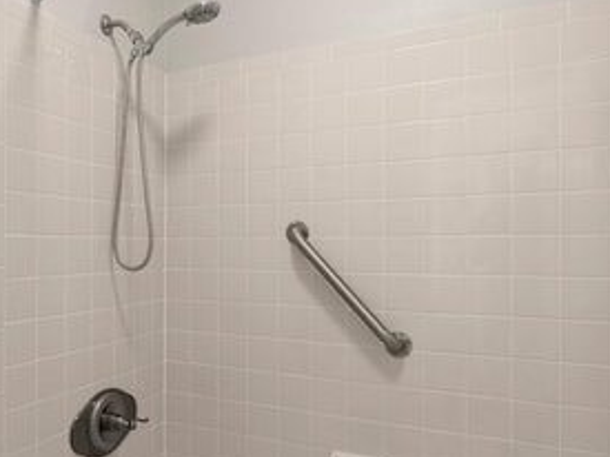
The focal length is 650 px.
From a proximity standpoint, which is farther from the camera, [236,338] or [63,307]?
[236,338]

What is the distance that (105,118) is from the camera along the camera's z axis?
71.6 inches

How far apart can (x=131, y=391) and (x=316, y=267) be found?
68 centimetres

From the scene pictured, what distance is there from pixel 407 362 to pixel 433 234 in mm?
353

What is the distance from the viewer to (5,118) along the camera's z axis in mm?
1463

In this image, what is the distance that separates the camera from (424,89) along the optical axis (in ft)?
5.91

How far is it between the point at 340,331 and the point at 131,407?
63 centimetres

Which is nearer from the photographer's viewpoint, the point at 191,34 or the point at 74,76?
the point at 74,76

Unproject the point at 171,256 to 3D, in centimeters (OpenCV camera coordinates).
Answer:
(-44, 9, 208)

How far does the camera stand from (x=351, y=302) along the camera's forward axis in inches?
71.7

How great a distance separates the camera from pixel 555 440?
1.69 meters

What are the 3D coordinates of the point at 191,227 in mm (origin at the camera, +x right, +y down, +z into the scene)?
(-372, -3, 2053)

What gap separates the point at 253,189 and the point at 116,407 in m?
0.75

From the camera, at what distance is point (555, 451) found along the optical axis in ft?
5.56

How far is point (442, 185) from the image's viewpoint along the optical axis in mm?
1781

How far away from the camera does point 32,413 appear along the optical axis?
1.53 metres

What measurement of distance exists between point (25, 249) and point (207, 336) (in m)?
0.70

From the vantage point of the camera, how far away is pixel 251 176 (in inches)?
78.0

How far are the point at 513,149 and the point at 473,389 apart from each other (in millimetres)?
616

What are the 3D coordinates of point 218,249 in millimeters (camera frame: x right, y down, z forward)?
(-281, 67, 2022)
